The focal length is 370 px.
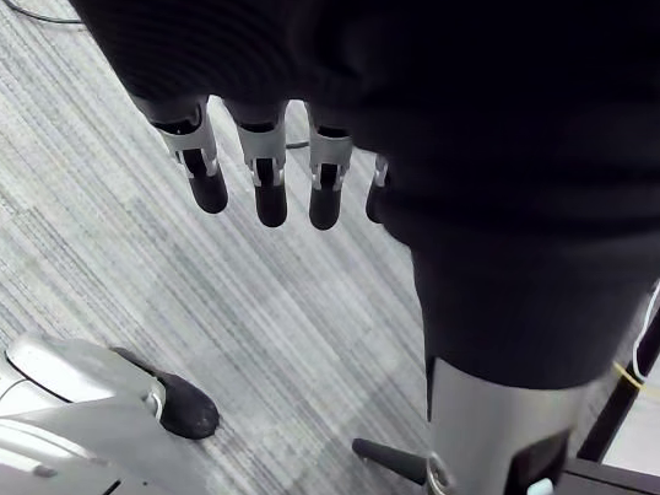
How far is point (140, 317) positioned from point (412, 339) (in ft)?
1.511

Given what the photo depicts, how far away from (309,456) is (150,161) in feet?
1.703

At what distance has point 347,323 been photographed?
64.1 cm

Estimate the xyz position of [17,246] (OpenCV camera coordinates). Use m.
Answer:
(-0.413, -0.001, 0.501)

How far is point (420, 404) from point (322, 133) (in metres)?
0.643

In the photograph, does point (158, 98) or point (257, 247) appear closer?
point (158, 98)

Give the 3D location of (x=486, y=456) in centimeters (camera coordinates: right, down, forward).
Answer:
(3.1, 4.1, 6.9)

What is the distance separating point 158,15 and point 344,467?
666mm

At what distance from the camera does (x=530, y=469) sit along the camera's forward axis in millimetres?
66

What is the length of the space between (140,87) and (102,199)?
1.747 feet

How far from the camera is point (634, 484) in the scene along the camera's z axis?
238mm

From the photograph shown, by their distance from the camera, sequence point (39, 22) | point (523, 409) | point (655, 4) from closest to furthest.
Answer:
point (655, 4)
point (523, 409)
point (39, 22)

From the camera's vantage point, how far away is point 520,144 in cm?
4.5

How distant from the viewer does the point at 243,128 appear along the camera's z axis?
156 millimetres

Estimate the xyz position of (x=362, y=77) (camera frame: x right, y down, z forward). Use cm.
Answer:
(0.5, -2.4, 5.3)

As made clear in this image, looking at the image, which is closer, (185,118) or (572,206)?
(572,206)

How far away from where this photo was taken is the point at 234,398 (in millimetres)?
550

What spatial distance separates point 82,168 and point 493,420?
624mm

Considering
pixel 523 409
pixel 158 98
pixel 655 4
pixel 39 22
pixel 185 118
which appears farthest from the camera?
pixel 39 22

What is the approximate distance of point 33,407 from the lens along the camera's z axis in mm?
240

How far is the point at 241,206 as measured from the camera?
608 millimetres

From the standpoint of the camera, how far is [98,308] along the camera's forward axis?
0.517 metres

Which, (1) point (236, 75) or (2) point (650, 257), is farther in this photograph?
(1) point (236, 75)
